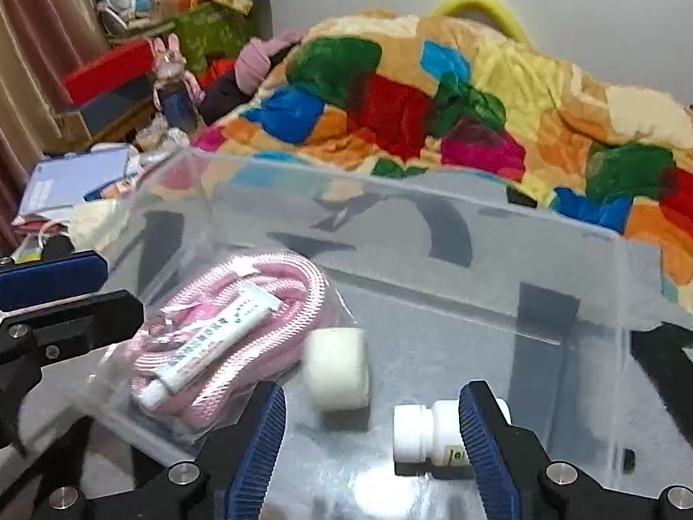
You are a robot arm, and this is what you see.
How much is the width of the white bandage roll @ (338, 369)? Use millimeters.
29 millimeters or so.
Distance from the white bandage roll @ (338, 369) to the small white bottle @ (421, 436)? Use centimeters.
Just about 4.5 centimeters.
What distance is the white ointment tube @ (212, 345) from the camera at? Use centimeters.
About 18.7 centimeters.
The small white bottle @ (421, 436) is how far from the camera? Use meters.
Around 0.163 meters.
